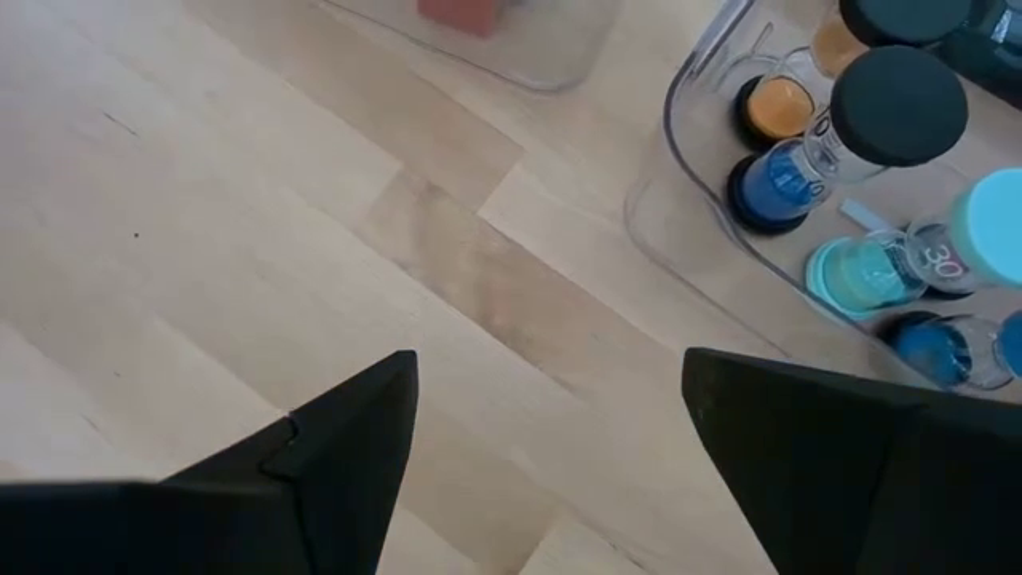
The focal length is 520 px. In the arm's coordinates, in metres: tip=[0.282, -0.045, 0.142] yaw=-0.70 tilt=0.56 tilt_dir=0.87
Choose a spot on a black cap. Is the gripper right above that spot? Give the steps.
Black cap: at (903, 98)
Spot straight below the gripper: (529, 383)
Offset right in the image ≈ 0.133 m
Offset up in the image ≈ 0.101 m
Image right, in the arm's axes = (cos(yaw), sin(yaw)) = (cos(-0.70), sin(-0.70)) = (0.765, -0.644)
Image up, in the arm's axes = (-sin(yaw), cos(yaw)) = (0.644, 0.765)
Move = offset right × image right + offset up × image up = 0.133 × (0.765, -0.644) + 0.101 × (0.644, 0.765) = (0.167, -0.008) m
New position = tip + move = (0.282, -0.045) + (0.167, -0.008) = (0.449, -0.053) m
Distance to move = √(0.167² + (-0.008)²) = 0.167 m
Lined up (within 0.02 m)? 0.167 ≥ 0.02, so no
